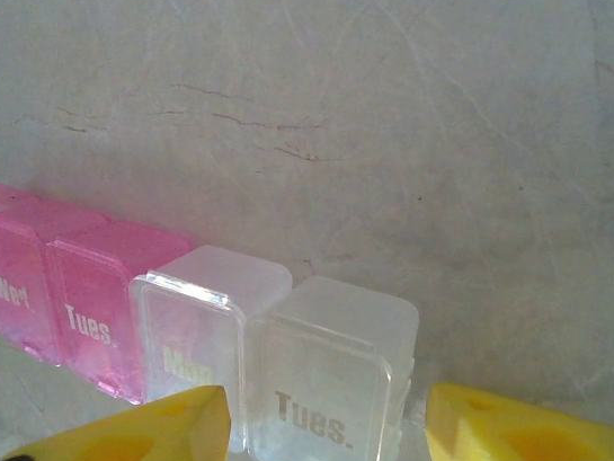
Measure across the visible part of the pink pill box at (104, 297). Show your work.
Actual span: about 4.1 cm
Edges: (80, 375), (128, 222)
Span in the image = sqrt((128 - 80)^2 + (375 - 222)^2) = 160 px
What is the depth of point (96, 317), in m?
0.104
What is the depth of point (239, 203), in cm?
10.8
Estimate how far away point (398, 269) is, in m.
0.095
